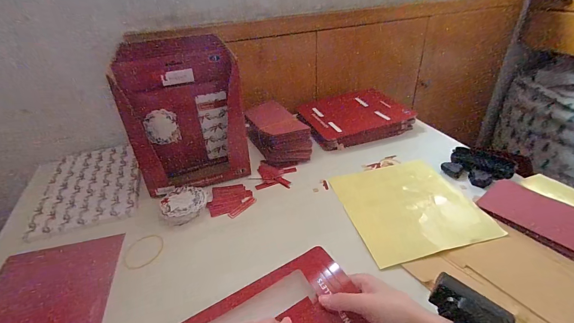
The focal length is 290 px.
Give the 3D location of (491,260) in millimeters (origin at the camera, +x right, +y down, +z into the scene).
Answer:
(290, 140, 407)

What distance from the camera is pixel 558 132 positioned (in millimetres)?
1094

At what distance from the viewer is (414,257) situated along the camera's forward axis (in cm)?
42.6

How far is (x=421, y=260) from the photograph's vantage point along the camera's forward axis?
16.57 inches

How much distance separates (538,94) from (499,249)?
1052 millimetres

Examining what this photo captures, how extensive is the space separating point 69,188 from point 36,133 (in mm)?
175

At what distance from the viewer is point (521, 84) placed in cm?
116.1

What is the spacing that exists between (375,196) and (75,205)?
1.842 ft

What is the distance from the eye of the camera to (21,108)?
0.61 meters

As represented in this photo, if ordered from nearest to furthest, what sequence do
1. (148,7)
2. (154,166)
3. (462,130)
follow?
(154,166) → (148,7) → (462,130)

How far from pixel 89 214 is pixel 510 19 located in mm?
1481

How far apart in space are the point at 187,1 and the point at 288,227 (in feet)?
1.81

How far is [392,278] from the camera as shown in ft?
1.31

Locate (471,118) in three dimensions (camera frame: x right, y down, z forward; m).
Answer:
(0.843, -0.196, 1.317)

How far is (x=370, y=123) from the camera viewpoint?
73.0 cm

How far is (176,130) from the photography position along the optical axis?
0.56m

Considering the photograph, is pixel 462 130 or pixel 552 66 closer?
pixel 552 66

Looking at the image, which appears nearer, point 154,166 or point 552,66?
point 154,166

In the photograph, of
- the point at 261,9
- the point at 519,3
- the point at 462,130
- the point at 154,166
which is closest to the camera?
the point at 154,166

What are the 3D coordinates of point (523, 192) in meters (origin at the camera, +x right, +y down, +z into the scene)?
(0.428, 0.056, 0.521)

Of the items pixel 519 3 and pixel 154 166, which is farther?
pixel 519 3

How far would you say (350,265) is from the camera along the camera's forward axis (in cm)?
42.3

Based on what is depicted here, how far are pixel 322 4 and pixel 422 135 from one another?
43.2 centimetres
